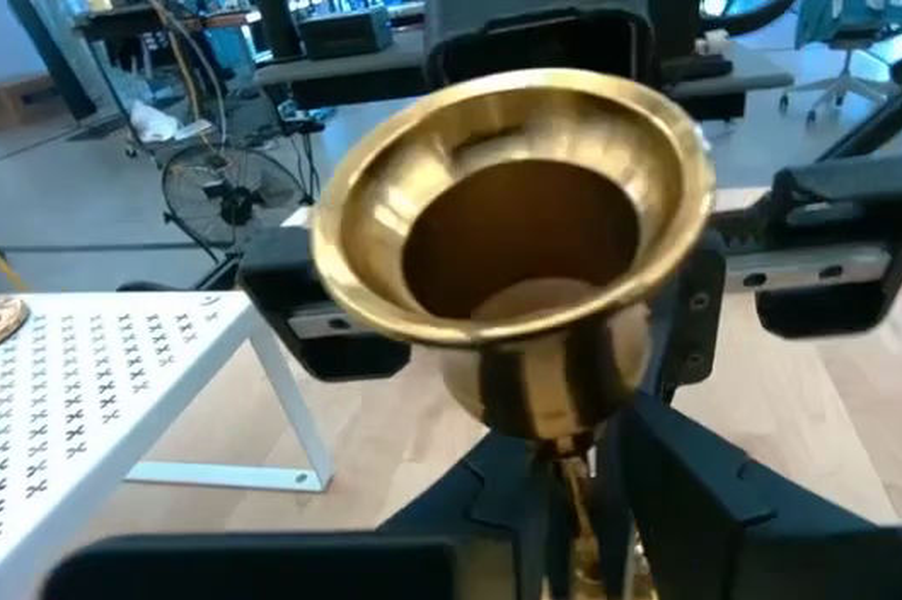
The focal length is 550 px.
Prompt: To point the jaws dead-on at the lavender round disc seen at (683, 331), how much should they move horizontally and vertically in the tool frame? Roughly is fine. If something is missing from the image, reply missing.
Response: missing

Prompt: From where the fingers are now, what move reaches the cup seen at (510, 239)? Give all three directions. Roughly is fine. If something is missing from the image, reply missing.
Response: Left: 13 millimeters, up: 36 millimeters and back: 9 millimeters.

